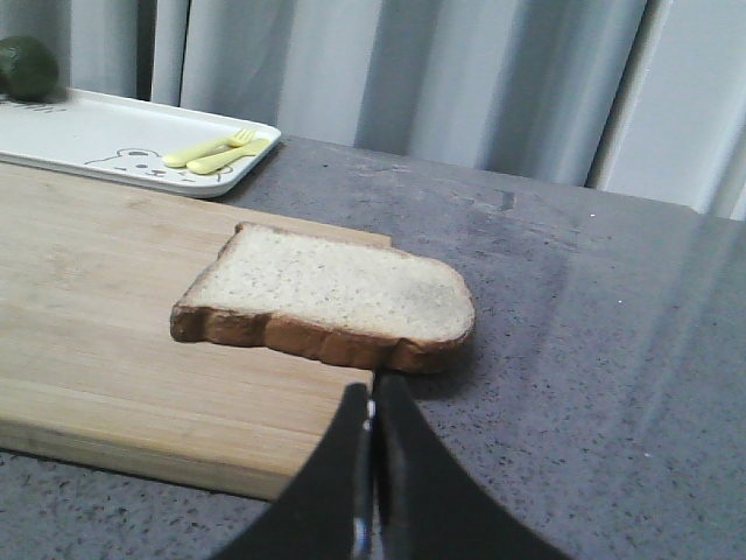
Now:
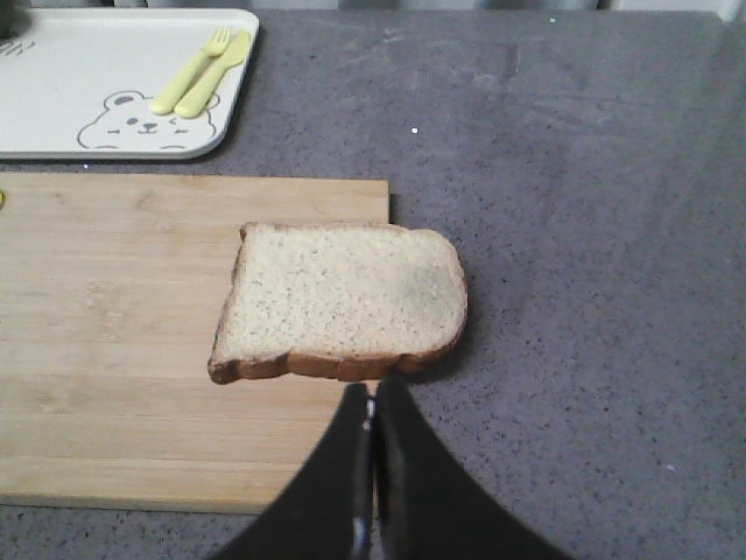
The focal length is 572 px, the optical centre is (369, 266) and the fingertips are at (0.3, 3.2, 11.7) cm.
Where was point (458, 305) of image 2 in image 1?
[465, 315]
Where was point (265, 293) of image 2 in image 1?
[253, 269]
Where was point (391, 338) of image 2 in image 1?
[389, 325]
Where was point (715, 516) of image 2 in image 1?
out of view
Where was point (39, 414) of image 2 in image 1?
out of view
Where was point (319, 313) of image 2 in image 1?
[311, 293]
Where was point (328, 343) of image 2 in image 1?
[317, 315]
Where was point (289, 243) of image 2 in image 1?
[287, 242]
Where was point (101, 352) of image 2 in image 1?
[46, 294]
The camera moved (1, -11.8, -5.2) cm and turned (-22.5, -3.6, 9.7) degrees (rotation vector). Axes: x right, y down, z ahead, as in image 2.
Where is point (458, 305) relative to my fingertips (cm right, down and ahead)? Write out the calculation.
Same point in image 1: (465, 315)
Lens distortion: small
With the camera's turn undone = (465, 315) rotated by (22.5, 3.6, -9.7) degrees = (496, 63)
Parallax in y = 63 − 305 = -242 px
Pixels from centre = 63 − 266 = -203 px
Depth = (focal length × move down − pixels from centre × move ahead) / parallax = (572 × (-11.8) − (-203) × (-5.2)) / (-242) = (-6749.6 − 1055.6) / (-242) = -7805.2 / (-242) = 32.3 cm
Right of the camera = (x − centre x) × depth / focal length = (458 − 369) × 32.3 / 572 = 5.0 cm
Down from the camera = (y − centre y) × depth / focal length = (305 − 266) × 32.3 / 572 = 2.2 cm
Offset = (right, down, depth) − fingertips = (5.0, 2.2, 32.3) − (0.3, 3.2, 11.7) = (4.7, -1.0, 20.6) cm
Between the fingers? no
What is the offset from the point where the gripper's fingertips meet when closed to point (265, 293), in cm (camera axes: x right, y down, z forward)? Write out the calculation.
Same point in image 1: (253, 269)
Lens distortion: small
With the camera's turn undone = (253, 269) rotated by (22.5, 3.6, -9.7) degrees = (266, 54)
Parallax in y = 54 − 293 = -239 px
Pixels from centre = 54 − 266 = -212 px
Depth = (focal length × move down − pixels from centre × move ahead) / parallax = (572 × (-11.8) − (-212) × (-5.2)) / (-239) = (-6749.6 − 1102.4) / (-239) = -7852 / (-239) = 32.9 cm
Right of the camera = (x − centre x) × depth / focal length = (265 − 369) × 32.9 / 572 = -6.0 cm
Down from the camera = (y − centre y) × depth / focal length = (293 − 266) × 32.9 / 572 = 1.6 cm
Offset = (right, down, depth) − fingertips = (-6.0, 1.6, 32.9) − (0.3, 3.2, 11.7) = (-6.3, -1.6, 21.2) cm
Between the fingers? no
